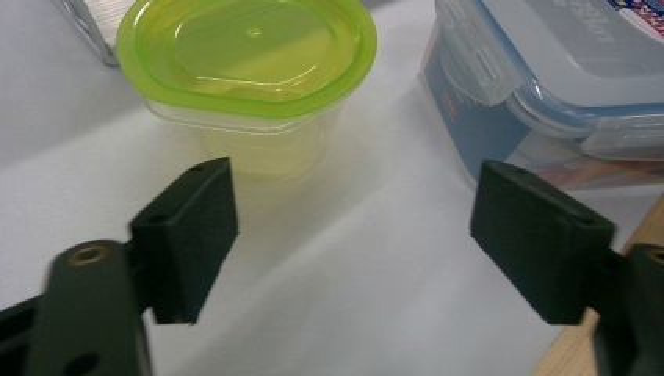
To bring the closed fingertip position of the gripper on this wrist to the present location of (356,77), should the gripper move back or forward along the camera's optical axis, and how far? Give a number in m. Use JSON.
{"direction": "forward", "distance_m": 0.028}

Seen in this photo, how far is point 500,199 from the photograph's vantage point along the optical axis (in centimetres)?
9.4

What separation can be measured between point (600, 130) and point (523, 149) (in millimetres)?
29

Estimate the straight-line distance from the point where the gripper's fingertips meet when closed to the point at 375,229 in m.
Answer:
0.057

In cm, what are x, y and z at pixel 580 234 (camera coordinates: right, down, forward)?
(5.2, 1.0, 7.1)

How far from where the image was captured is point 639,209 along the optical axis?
0.189 metres

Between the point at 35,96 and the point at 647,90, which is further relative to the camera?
the point at 35,96

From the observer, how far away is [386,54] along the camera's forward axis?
24.5 centimetres

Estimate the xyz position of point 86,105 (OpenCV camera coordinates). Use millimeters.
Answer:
(-138, -47, 190)

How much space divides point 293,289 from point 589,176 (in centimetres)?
16.1

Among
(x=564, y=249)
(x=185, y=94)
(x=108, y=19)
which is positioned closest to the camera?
(x=564, y=249)

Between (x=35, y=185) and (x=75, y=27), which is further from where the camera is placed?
(x=75, y=27)

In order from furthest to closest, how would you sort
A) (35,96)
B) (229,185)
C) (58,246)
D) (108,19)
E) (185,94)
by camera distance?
(108,19), (35,96), (58,246), (185,94), (229,185)

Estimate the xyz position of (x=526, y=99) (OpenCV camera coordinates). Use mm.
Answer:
(77, -35, 133)

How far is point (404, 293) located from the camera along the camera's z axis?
0.148m

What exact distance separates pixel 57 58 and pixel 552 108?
0.271 meters

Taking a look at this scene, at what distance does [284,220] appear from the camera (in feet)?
0.532

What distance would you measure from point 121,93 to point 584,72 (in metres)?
0.234

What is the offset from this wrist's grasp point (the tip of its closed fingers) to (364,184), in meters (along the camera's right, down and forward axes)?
(0.007, -0.004, 0.067)

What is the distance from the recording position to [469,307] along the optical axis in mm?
147

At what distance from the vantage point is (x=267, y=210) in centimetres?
16.4

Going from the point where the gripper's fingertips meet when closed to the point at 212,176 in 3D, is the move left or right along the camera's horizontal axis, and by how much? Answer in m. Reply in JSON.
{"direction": "left", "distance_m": 0.042}

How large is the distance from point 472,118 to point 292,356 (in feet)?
0.467

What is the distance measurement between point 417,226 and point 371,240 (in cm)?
2.5

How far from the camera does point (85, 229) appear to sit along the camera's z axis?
0.150 metres

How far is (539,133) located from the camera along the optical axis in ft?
0.463

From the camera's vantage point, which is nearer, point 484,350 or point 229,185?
point 229,185
